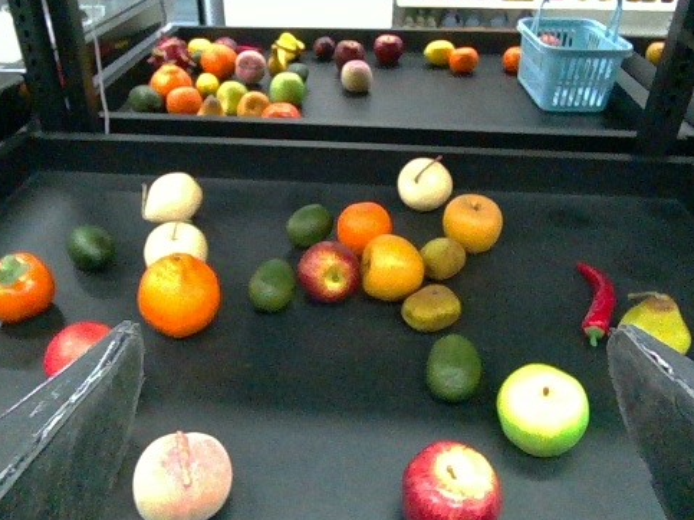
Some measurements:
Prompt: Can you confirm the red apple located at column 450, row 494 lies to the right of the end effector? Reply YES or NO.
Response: YES

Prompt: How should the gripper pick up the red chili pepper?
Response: Grip gently across its narrow middle.

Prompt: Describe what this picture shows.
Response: Various fruits and a red chili pepper are spread out on a dark surface between two gripper fingers, with more fruit and a light blue basket on another dark surface behind.

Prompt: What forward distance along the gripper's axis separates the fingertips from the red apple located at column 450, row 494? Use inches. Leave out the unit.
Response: 8.1

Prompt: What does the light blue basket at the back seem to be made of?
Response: It seems to be made of plastic.

